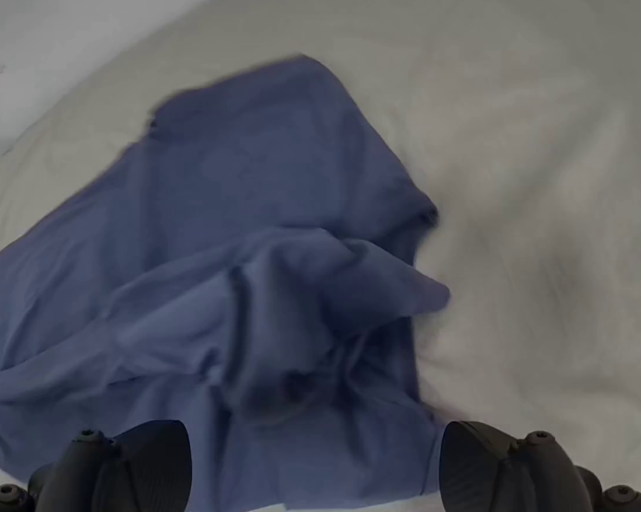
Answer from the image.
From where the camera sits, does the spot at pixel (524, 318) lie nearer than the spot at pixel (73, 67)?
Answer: yes
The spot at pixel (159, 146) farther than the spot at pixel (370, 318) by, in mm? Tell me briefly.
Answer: 142 mm farther.
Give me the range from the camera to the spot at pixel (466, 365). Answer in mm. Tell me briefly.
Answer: I'd estimate 143 mm.
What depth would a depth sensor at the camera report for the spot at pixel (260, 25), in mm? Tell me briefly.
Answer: 395 mm or so.
